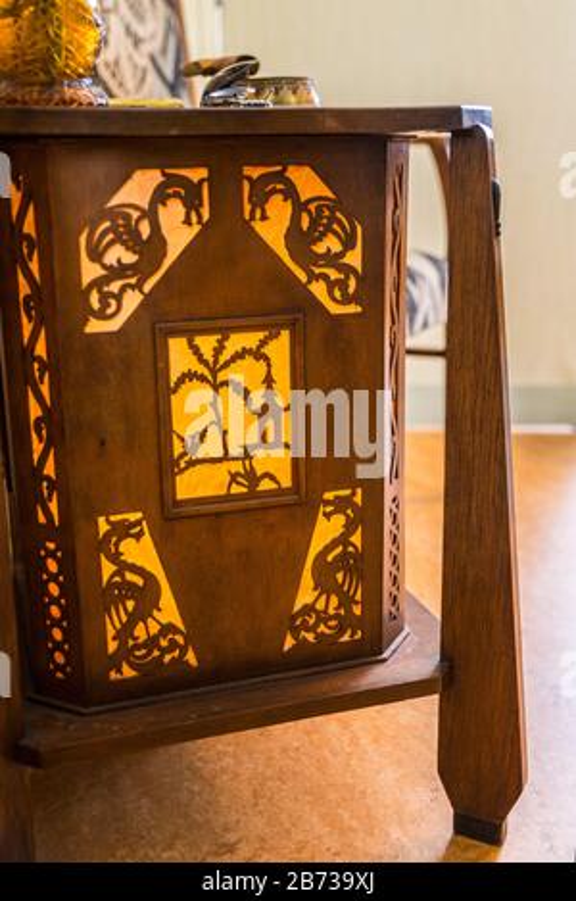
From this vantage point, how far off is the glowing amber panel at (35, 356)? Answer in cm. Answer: About 135cm from the camera.
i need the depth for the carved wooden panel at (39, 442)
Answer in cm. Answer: Roughly 138cm.
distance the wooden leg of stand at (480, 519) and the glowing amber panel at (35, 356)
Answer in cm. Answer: Around 41cm, point to point.
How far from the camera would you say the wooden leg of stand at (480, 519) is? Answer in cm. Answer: 143cm or so.
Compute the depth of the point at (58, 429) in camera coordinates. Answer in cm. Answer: Approximately 136cm.
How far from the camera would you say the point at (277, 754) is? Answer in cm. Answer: The point at (277, 754) sits about 166cm away.
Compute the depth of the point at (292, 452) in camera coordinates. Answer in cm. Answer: Looks like 143cm.
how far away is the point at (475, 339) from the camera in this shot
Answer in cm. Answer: 140cm.
